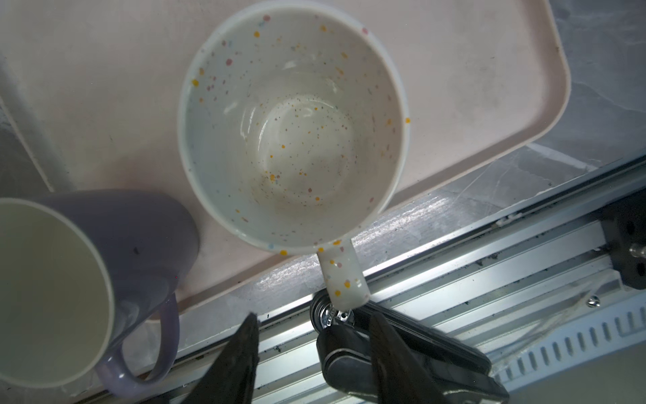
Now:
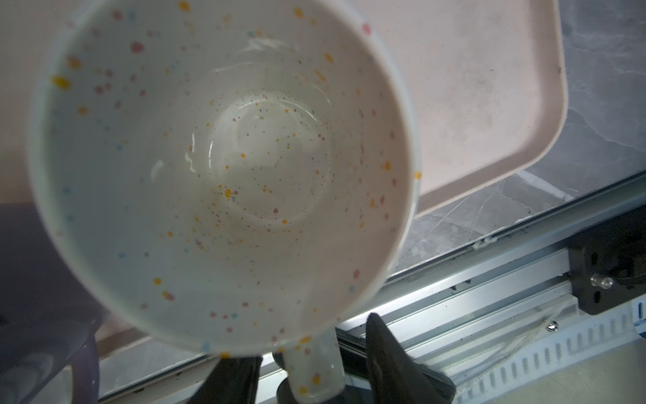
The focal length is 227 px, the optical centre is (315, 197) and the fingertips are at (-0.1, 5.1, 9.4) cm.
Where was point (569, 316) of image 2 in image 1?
[613, 292]
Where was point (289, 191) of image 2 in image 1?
[320, 173]
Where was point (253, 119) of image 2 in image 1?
[290, 117]
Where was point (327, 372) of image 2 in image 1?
[354, 279]
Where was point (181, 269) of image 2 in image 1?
[249, 210]
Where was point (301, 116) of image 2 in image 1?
[327, 112]
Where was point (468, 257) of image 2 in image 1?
[492, 232]
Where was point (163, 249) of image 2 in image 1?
[237, 196]
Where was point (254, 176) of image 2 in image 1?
[292, 162]
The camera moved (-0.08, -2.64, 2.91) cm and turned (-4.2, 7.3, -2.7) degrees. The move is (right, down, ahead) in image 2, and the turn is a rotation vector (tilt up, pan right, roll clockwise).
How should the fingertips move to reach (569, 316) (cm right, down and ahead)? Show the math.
Same point in image 1: (613, 292)
Lens distortion: small
Without the rotation = (613, 292) rotated by (4.2, -7.3, 2.7) degrees = (536, 273)
Shift in y = 273 - 316 = -43 px
Pixels from centre = 273 - 197 = 76 px
Depth = (focal length · move down - pixels from centre · move ahead) / shift = (227 · (-2.64) - 76 · 2.91) / (-43) = (-599.28 - 221.16) / (-43) = -820.44 / (-43) = 19.1 cm
Right of the camera ≈ 21.5 cm
Down from the camera ≈ 9.3 cm
Offset = (right, down, depth) - fingertips = (21.5, 9.3, 19.1) - (-0.1, 5.1, 9.4) = (21.6, 4.2, 9.7) cm
Between the fingers? no
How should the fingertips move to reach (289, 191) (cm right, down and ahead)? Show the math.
Same point in image 1: (320, 173)
Lens distortion: small
Without the rotation = (320, 173) rotated by (4.2, -7.3, 2.7) degrees = (292, 155)
Shift in y = 155 - 191 = -36 px
Pixels from centre = 155 - 197 = -42 px
Depth = (focal length · move down - pixels from centre · move ahead) / shift = (227 · (-2.64) - (-42) · 2.91) / (-36) = (-599.28 - (-122.22)) / (-36) = -477.06 / (-36) = 13.3 cm
Right of the camera = (x - centre x) · depth / focal length = (289 - 315) · 13.3 / 227 = -1.5 cm
Down from the camera = (y - centre y) · depth / focal length = (191 - 197) · 13.3 / 227 = -0.4 cm
Offset = (right, down, depth) - fingertips = (-1.5, -0.4, 13.3) - (-0.1, 5.1, 9.4) = (-1.4, -5.5, 3.9) cm
Between the fingers? no
